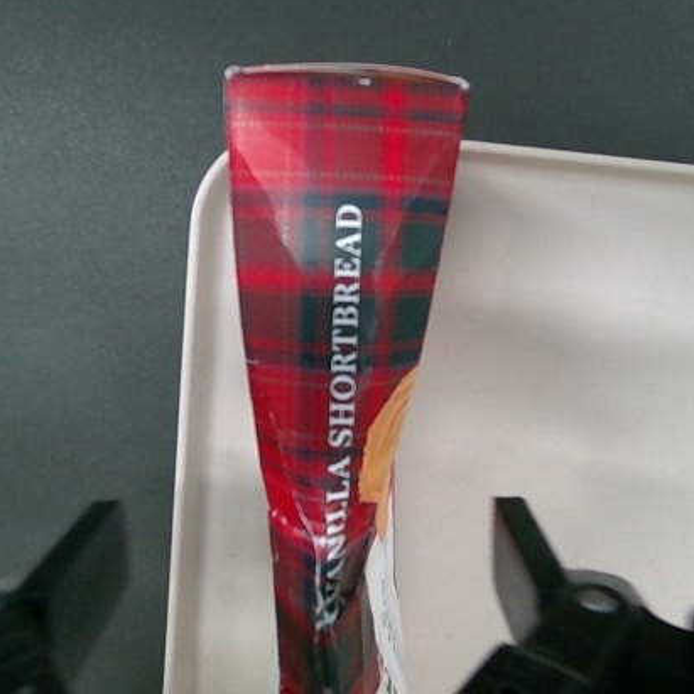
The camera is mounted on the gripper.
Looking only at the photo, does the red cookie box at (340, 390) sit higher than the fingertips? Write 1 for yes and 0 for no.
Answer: 1
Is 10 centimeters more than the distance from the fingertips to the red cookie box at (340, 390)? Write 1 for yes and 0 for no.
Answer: 1
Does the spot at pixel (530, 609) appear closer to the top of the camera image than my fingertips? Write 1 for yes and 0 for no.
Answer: 0
